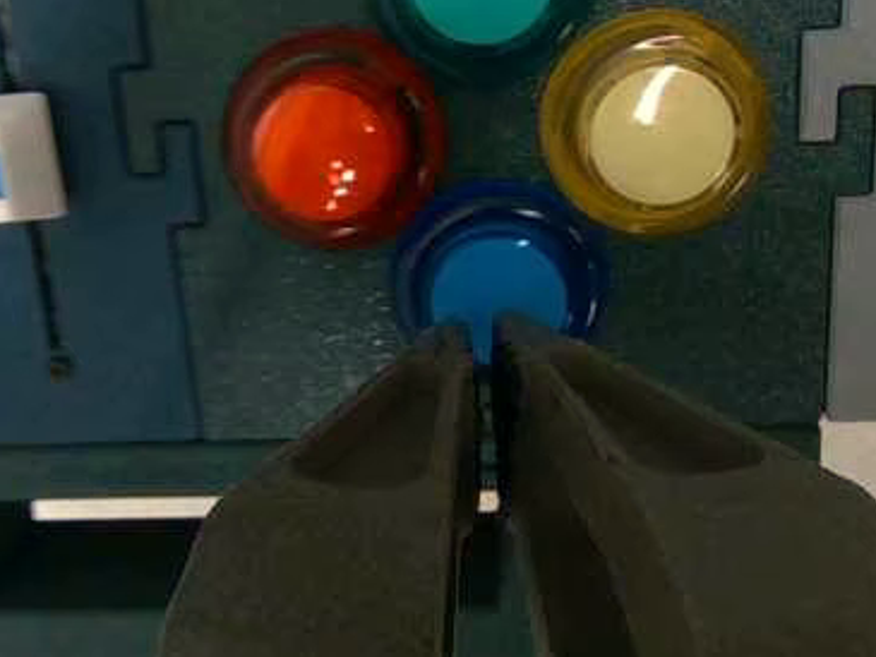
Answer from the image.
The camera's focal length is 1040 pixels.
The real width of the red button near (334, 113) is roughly three centimetres.
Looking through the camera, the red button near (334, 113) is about fourteen centimetres away.
